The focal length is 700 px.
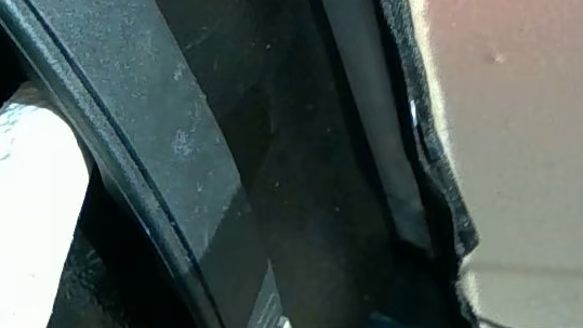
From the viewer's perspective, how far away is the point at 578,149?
48.0cm

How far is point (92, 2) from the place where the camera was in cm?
11.3

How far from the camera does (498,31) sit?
0.447m

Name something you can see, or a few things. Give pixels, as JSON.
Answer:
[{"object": "bar", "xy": [75, 38]}]

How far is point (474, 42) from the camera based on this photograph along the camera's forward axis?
0.461 metres

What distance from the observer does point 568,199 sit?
0.516 metres

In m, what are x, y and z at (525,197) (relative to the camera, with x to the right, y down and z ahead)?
(0.179, 0.025, 0.536)

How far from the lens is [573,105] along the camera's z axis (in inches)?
17.99

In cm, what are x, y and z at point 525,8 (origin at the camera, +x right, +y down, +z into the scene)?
(14.5, -9.6, 42.6)

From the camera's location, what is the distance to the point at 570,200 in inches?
20.32

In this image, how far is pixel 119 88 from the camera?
118mm
